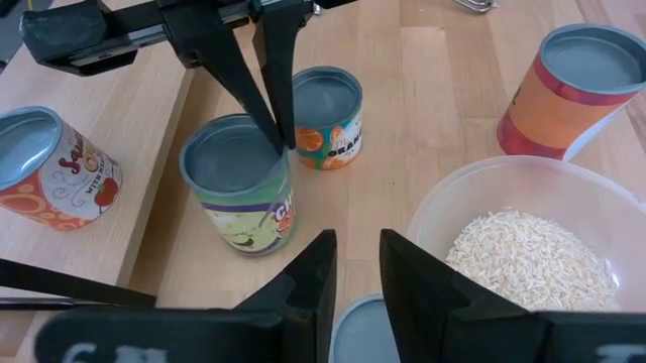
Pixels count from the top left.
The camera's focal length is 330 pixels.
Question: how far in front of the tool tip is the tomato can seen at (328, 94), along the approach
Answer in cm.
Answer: About 17.1 centimeters

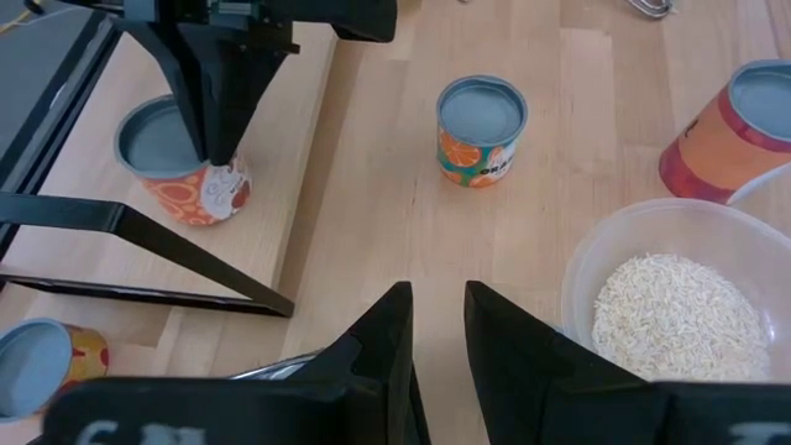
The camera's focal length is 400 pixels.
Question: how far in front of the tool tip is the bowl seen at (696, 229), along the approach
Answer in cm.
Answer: About 15.2 centimeters

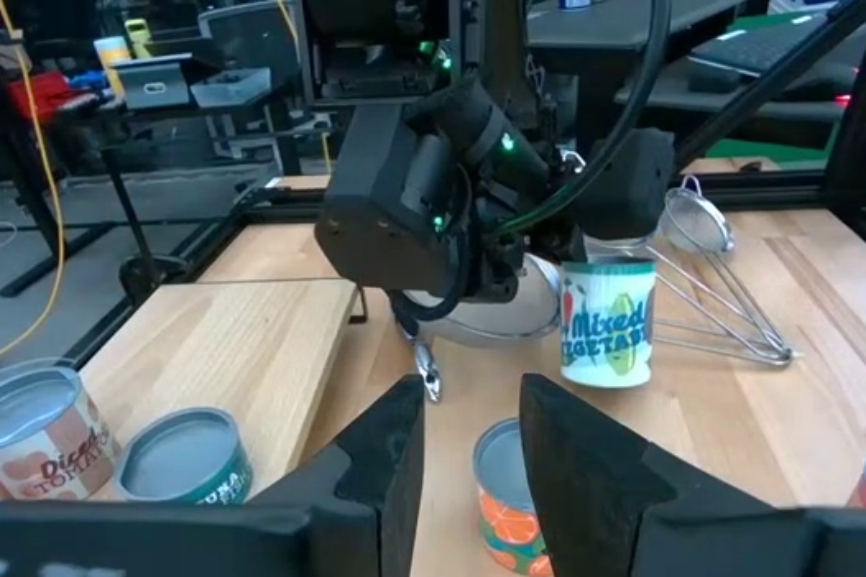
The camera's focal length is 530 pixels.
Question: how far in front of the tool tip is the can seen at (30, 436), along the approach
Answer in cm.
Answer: About 13.4 centimeters

